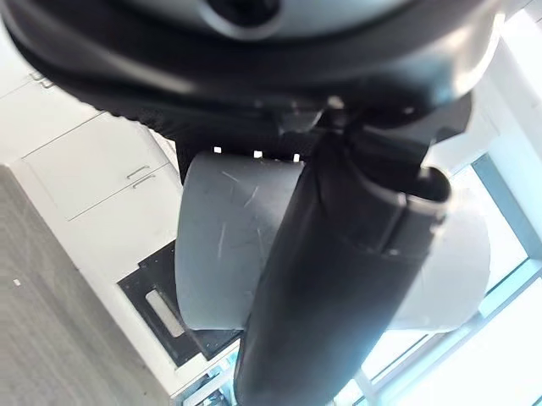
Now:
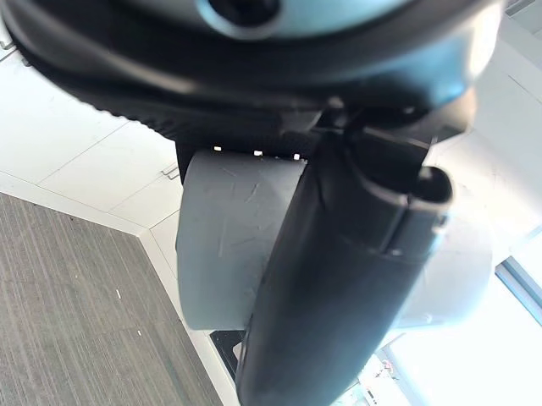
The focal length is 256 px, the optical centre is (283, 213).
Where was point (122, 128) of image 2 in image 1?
hidden
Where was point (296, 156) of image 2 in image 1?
moved
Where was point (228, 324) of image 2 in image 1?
moved
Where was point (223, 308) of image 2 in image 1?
moved
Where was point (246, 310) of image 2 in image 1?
moved
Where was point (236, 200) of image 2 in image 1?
moved
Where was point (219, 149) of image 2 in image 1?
moved
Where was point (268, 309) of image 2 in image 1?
on the gripper
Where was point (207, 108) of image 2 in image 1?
on the gripper
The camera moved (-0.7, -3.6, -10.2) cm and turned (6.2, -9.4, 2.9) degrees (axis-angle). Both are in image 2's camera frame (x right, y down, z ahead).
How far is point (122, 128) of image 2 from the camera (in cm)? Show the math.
Match in image 1: hidden, so can't triangulate
Depth by eye ~ 113.2 cm
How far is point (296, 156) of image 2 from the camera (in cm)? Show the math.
Match in image 1: it moved, so can't triangulate
Depth by eye ~ 9.5 cm
